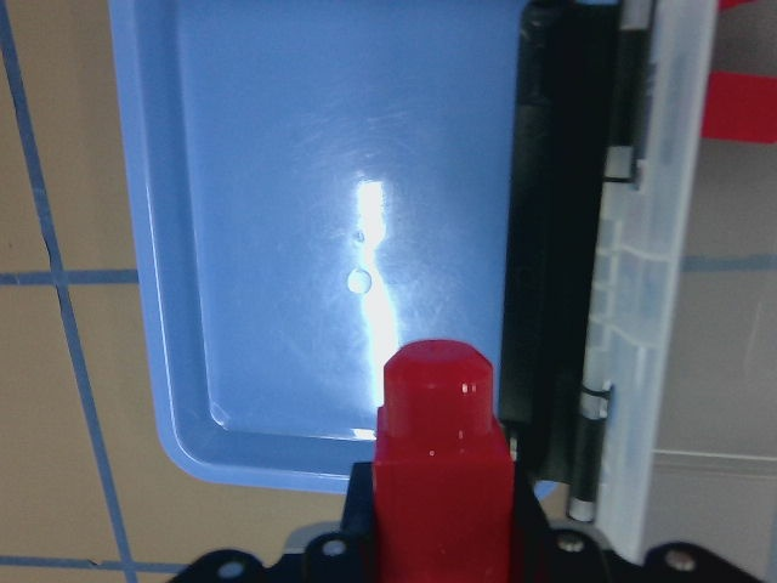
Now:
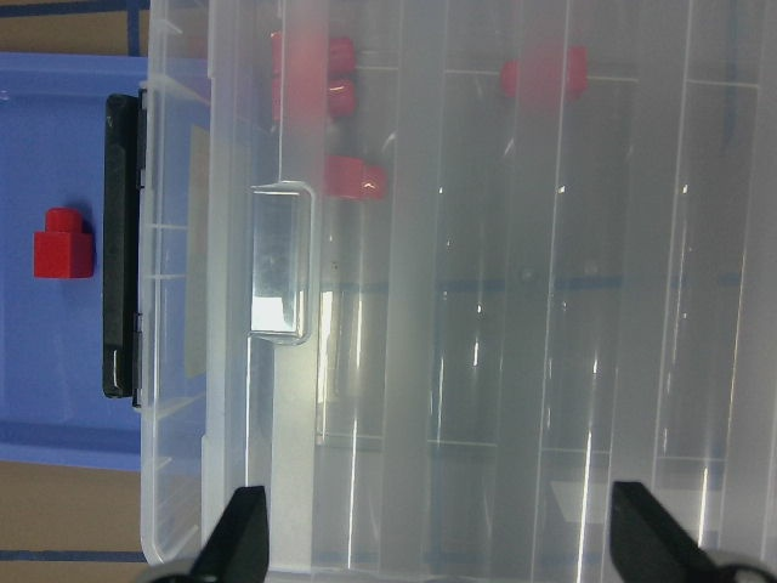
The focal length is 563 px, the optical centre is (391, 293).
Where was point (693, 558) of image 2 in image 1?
on the gripper
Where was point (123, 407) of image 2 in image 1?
hidden
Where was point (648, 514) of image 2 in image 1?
on the gripper
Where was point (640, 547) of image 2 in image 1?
on the gripper
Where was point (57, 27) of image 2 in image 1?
out of view
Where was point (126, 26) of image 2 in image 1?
out of view
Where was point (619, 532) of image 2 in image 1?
on the gripper
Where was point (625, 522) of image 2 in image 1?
on the gripper
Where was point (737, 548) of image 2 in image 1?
out of view
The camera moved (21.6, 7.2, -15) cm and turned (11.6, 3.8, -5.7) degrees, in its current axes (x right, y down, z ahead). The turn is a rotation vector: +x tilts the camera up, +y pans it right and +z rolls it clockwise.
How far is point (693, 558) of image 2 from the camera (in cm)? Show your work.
Same point in image 1: it moves with the camera, so can't triangulate
Depth ≈ 11.0 cm
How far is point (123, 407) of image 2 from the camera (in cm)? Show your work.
Same point in image 1: hidden, so can't triangulate
Depth ≈ 48.4 cm
